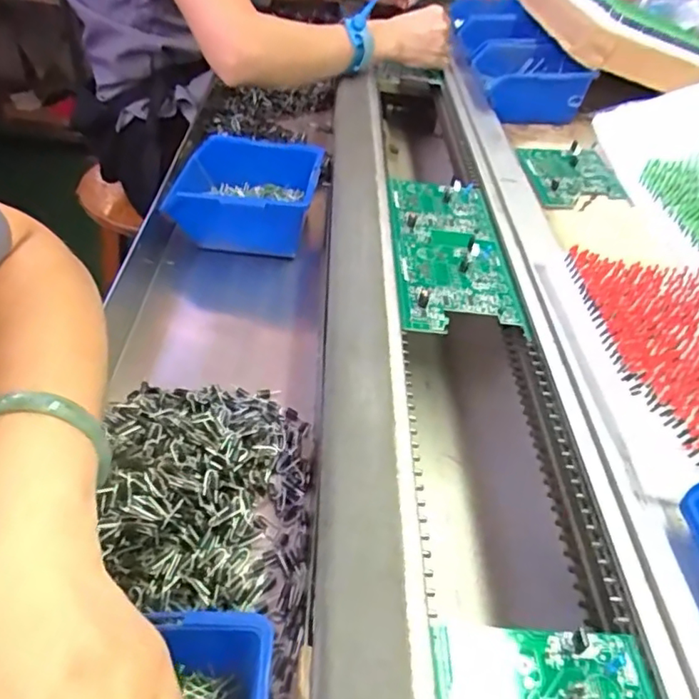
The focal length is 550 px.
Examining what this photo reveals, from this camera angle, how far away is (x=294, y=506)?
1.105 ft

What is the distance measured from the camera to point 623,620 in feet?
0.868

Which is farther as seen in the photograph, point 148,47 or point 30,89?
point 30,89

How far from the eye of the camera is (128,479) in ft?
1.009

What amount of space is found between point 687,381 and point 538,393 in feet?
0.305

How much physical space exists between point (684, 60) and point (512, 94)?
0.626 feet

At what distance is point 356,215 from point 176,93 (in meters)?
0.421

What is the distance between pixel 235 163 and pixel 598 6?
1.782 feet

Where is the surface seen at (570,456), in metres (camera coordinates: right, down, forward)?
(0.132, 0.064, 0.330)

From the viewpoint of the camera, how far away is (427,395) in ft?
1.607

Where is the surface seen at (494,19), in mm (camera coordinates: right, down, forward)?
(213, -483, 811)

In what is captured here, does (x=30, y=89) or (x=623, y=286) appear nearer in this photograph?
(x=623, y=286)

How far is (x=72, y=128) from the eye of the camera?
5.655ft

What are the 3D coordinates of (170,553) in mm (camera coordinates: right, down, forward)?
(-97, 110, 298)

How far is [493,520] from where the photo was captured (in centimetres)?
41.3

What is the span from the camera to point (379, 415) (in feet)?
1.040

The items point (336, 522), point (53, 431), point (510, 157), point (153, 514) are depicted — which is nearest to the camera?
point (53, 431)

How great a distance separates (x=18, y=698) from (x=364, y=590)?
0.439 feet

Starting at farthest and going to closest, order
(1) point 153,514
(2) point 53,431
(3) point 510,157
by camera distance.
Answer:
1. (3) point 510,157
2. (1) point 153,514
3. (2) point 53,431

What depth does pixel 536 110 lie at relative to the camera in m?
0.724

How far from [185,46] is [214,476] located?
0.602 m

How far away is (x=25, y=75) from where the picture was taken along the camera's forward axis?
1.872m
